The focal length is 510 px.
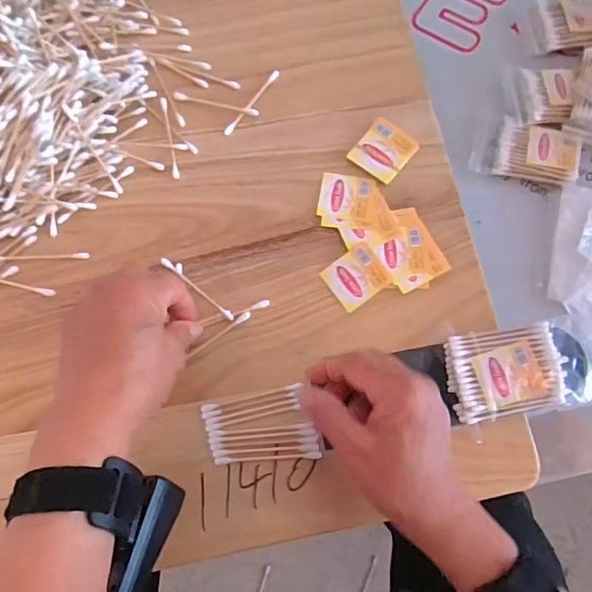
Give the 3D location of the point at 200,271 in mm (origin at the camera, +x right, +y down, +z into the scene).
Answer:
(-71, -16, 395)

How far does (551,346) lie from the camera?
1.157 feet

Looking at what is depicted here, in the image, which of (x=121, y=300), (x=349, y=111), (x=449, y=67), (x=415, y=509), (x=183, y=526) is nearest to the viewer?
(x=415, y=509)

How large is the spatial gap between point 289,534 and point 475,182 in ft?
1.098

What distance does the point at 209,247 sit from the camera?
1.304 feet

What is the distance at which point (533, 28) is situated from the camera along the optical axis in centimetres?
50.0

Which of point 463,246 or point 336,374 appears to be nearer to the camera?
point 336,374

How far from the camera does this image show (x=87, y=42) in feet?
1.479

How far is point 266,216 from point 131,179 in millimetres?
112

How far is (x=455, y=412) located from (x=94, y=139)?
1.120ft

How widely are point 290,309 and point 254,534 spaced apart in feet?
0.527

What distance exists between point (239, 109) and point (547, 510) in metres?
0.751

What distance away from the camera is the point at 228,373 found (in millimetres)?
372

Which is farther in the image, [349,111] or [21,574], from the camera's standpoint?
[349,111]

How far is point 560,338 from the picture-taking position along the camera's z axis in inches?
14.07

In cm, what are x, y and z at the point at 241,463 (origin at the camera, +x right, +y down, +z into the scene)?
(-3.7, 11.7, 34.9)

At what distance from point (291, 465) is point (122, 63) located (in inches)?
13.72

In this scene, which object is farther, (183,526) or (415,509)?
(183,526)

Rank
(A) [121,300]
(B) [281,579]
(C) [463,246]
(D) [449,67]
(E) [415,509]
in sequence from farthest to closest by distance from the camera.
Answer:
(B) [281,579] > (D) [449,67] > (C) [463,246] > (A) [121,300] > (E) [415,509]

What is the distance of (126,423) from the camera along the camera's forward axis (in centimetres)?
27.6

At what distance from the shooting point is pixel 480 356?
1.158ft

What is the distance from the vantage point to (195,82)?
1.466 ft

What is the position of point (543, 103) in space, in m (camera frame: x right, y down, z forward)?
(0.222, -0.170, 0.465)
